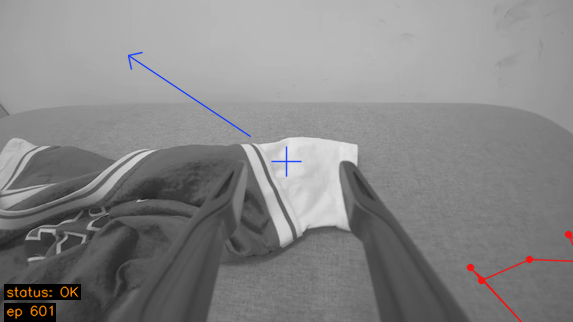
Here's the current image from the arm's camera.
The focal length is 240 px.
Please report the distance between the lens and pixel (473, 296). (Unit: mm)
Around 144 mm.
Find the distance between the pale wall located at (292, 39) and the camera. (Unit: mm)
Roughly 470 mm from the viewpoint.
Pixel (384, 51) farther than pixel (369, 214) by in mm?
Looks like 378 mm.
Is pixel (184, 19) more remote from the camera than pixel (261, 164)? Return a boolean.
true
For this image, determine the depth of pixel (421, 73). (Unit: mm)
It's 470 mm away.
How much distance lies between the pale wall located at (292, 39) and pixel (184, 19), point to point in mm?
The distance is about 233 mm.
